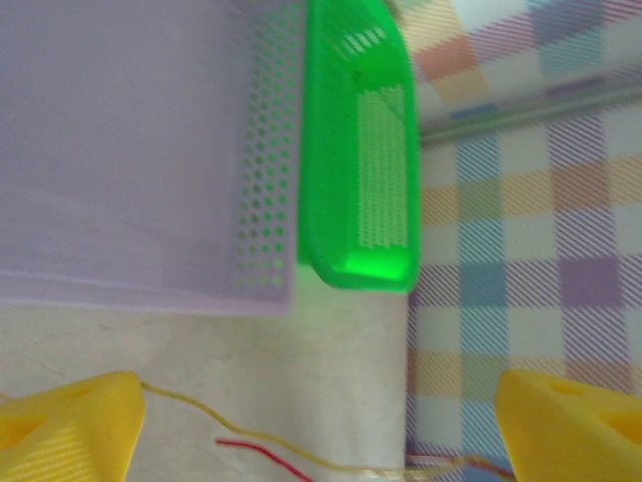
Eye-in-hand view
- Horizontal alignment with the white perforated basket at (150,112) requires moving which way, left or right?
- Left.
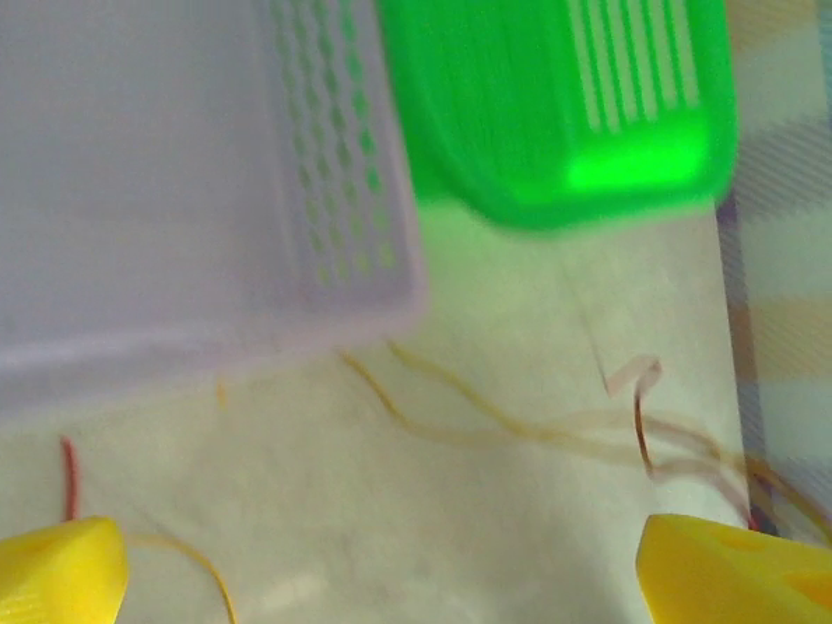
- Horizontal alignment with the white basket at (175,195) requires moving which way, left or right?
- Left.
